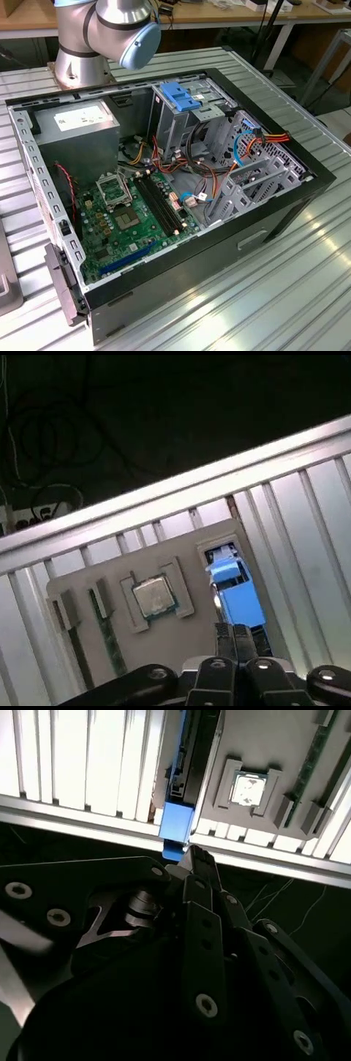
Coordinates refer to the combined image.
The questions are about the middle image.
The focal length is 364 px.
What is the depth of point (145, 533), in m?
0.37
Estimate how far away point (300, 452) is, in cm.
38.0
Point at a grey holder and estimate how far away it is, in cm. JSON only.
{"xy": [180, 549], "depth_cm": 36.6}
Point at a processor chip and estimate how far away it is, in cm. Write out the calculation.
Location: (151, 597)
Endpoints: (148, 579), (160, 614)
Size in pixels = sqrt((160 - 148)**2 + (614 - 579)**2) = 37 px
True size ~ 3.6 cm
Distance from the camera = focal length * true size / size in pixels = 364 * 3.6 / 37 = 35.4 cm
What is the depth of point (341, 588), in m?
0.37
